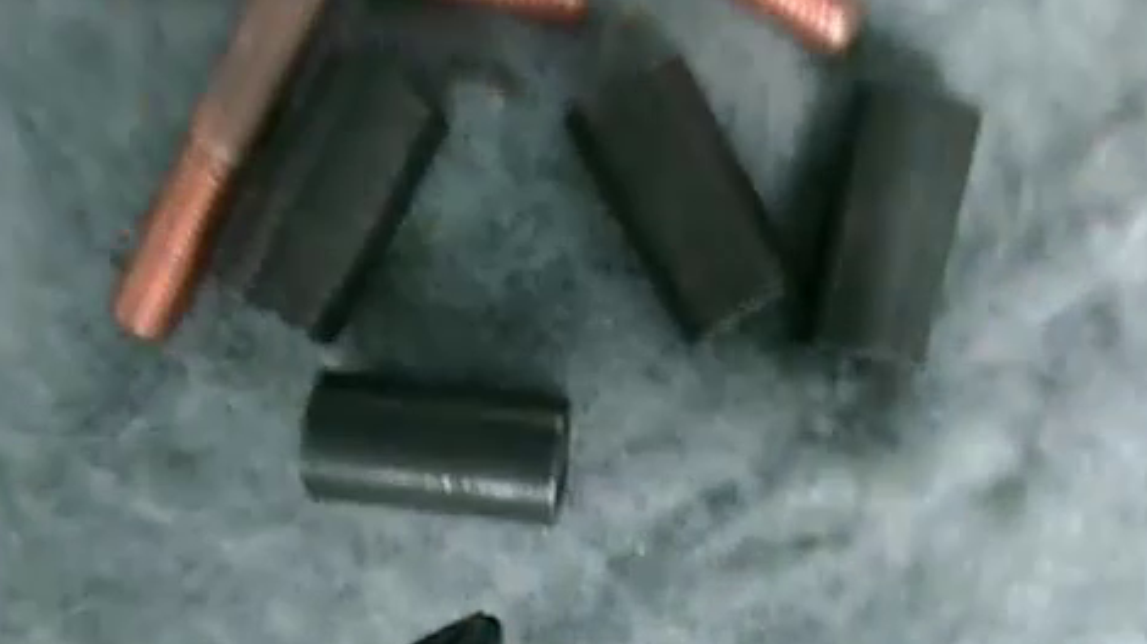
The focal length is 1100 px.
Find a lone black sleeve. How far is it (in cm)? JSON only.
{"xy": [438, 447], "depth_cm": 14.3}
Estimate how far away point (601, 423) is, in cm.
15.5
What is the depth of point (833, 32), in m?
0.143
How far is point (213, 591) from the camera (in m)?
0.160
